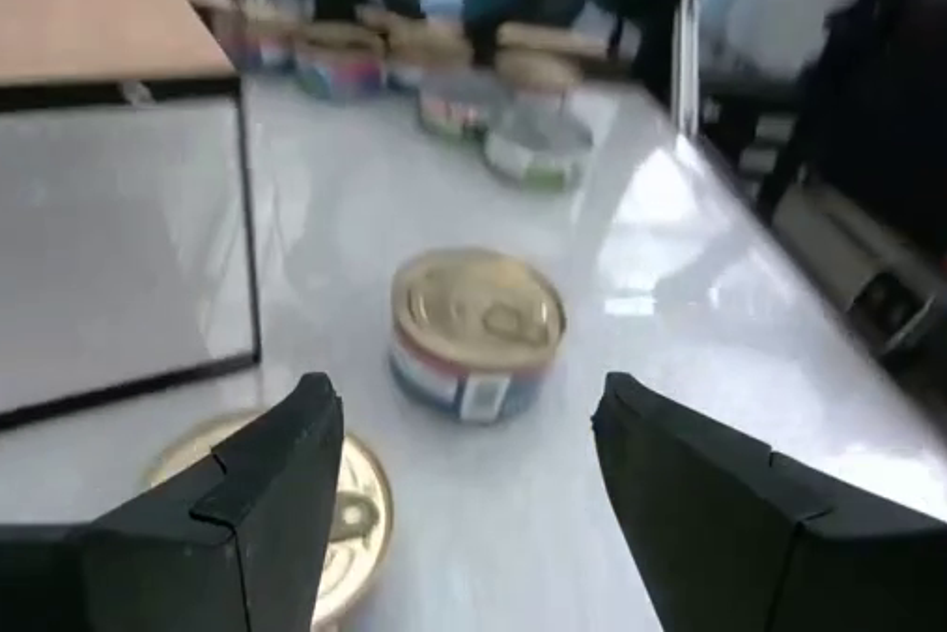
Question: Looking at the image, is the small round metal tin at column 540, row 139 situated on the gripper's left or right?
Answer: Right

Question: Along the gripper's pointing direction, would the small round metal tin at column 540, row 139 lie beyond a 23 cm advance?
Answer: Yes

